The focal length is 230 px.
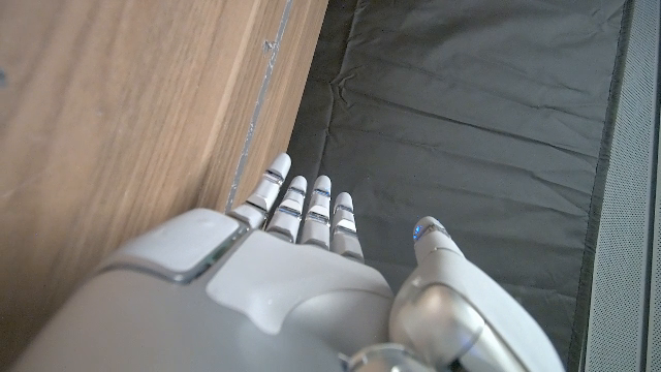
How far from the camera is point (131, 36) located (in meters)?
0.098

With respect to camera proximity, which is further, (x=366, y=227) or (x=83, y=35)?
(x=366, y=227)

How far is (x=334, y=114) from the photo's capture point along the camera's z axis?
1.956ft

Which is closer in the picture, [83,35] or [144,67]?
[83,35]

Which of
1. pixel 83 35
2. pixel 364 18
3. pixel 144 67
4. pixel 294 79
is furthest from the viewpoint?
pixel 364 18

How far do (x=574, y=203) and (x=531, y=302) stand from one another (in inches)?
10.91

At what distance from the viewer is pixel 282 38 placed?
299 millimetres

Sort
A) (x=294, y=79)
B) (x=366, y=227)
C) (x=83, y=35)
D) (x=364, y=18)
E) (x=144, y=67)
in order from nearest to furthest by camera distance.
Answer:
(x=83, y=35)
(x=144, y=67)
(x=294, y=79)
(x=366, y=227)
(x=364, y=18)

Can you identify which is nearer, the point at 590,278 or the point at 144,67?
the point at 144,67

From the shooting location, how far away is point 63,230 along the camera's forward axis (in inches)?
3.59

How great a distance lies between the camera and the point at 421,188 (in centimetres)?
59.3

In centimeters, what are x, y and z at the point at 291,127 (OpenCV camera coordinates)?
(-9.7, -14.0, 52.4)

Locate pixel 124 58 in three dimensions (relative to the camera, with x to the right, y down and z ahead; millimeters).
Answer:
(-89, -53, 98)

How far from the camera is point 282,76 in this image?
0.344 metres

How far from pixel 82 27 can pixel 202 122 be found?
0.293ft

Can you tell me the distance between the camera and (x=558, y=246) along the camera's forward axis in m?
0.609

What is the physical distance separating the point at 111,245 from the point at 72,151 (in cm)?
5.0

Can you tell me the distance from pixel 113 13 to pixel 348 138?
52.2 centimetres

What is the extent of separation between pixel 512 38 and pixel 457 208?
476 millimetres

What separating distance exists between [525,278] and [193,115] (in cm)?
77.7

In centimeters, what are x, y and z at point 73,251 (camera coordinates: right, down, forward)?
(-11.1, 2.3, 9.8)

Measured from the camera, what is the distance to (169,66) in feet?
0.406

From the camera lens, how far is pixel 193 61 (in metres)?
0.142
